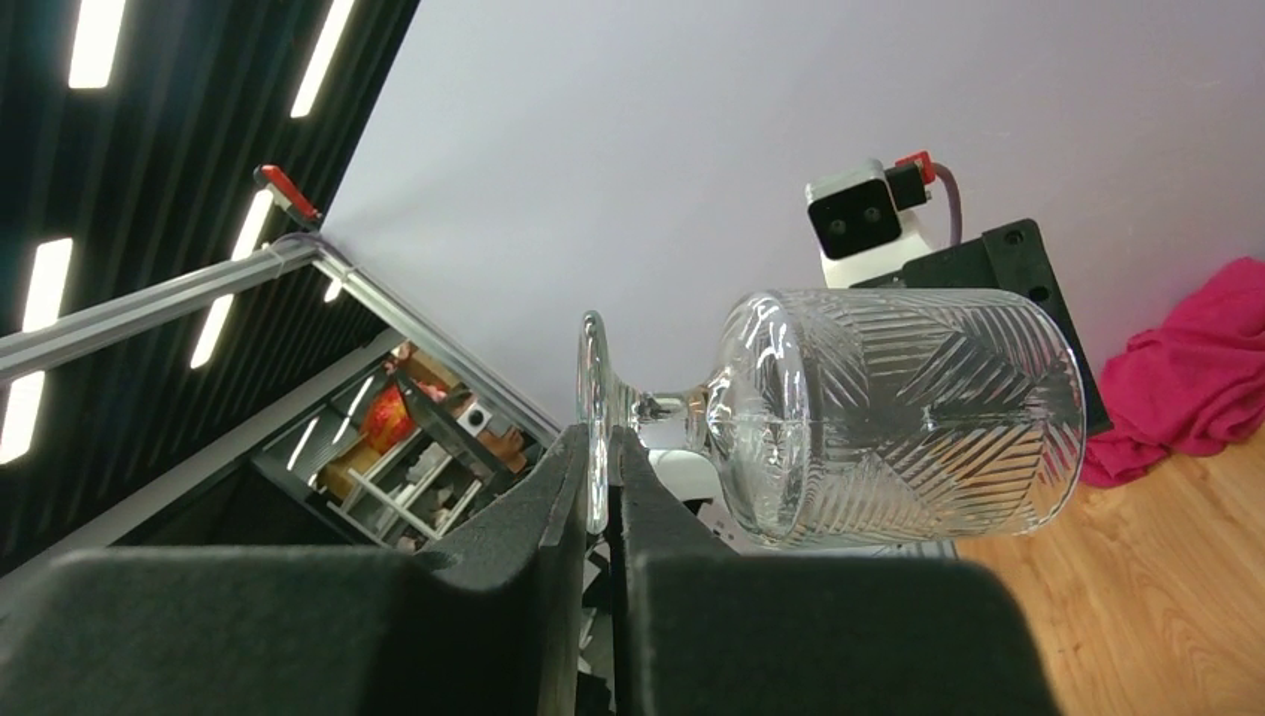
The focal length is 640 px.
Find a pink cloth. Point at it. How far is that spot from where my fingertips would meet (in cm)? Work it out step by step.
Where the fingertips would meet: pixel (600, 438), depth ≈ 14.9 cm
Pink cloth: pixel (1183, 381), depth ≈ 61.6 cm
Forward = object depth − fingertip depth = 61.6 − 14.9 = 46.7 cm
Right of the fingertips ≈ 54.6 cm
Down from the fingertips ≈ 0.7 cm
Distance = √(forward² + right² + down²) = √(46.7² + 54.6² + 0.7²) = 71.9 cm
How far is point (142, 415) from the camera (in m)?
3.188
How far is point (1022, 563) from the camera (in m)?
0.690
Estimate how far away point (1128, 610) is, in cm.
55.8
